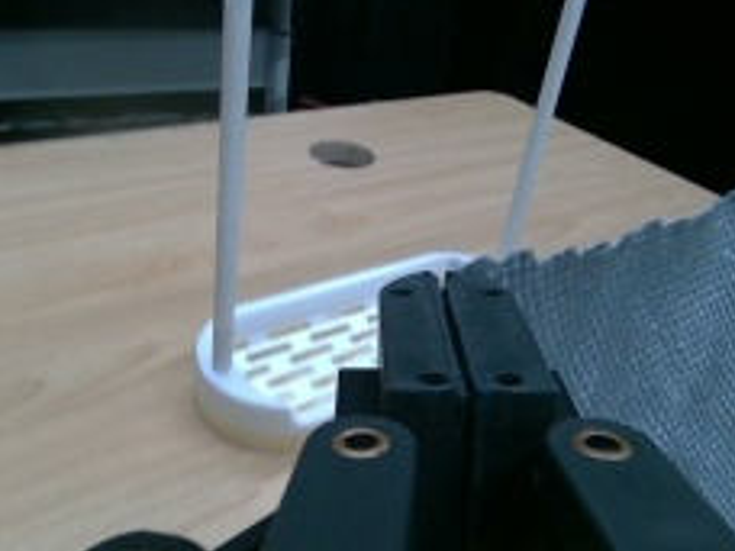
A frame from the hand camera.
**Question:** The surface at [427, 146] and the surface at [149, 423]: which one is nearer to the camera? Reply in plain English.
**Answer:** Between the surface at [427, 146] and the surface at [149, 423], the one more in the foreground is the surface at [149, 423].

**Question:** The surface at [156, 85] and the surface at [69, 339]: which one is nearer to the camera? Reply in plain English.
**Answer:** Between the surface at [156, 85] and the surface at [69, 339], the one more in the foreground is the surface at [69, 339].

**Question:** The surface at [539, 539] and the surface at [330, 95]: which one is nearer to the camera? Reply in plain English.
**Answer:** Between the surface at [539, 539] and the surface at [330, 95], the one more in the foreground is the surface at [539, 539].

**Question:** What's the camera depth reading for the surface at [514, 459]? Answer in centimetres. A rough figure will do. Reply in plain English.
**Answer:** Along the camera's viewing axis, the surface at [514, 459] is 8 centimeters out.

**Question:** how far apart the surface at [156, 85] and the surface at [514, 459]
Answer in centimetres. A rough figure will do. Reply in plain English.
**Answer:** Between the surface at [156, 85] and the surface at [514, 459], the distance is 175 centimeters.

